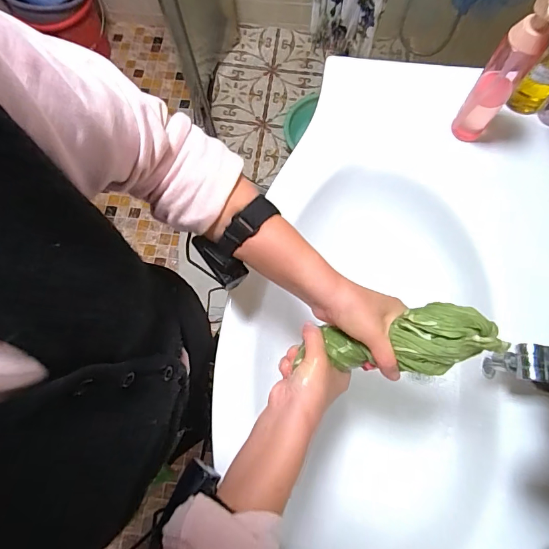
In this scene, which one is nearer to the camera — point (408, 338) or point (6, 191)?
point (6, 191)

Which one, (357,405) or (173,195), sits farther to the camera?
(357,405)

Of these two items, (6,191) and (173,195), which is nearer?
(6,191)

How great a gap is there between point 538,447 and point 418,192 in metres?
0.397

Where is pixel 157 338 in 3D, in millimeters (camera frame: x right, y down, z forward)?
(-117, 63, 390)

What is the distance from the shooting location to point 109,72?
11.96 inches

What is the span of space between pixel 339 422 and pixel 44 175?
1.913 ft

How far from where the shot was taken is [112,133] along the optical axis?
280 millimetres

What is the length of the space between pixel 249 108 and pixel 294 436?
1686 millimetres

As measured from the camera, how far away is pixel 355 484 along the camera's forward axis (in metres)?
0.576

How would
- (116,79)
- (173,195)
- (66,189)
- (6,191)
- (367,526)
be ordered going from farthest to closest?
(367,526) > (173,195) > (116,79) > (66,189) > (6,191)

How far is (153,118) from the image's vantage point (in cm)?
31.9

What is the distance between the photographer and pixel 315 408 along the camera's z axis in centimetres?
37.9

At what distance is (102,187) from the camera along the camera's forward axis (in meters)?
0.325

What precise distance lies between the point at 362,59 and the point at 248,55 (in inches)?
56.96

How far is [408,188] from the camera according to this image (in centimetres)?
64.8

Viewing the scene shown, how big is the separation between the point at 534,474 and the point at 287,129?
1519 mm

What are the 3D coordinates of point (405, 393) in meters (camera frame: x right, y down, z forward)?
(0.221, 0.199, 0.656)

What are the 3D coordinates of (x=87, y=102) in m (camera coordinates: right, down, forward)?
(-0.128, -0.118, 0.261)

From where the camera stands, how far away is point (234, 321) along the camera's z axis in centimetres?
54.4

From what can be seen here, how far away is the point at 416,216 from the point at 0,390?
629 millimetres

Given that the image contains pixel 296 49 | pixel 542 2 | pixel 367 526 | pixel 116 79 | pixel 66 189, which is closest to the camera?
pixel 66 189

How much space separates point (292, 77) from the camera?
1.840 meters
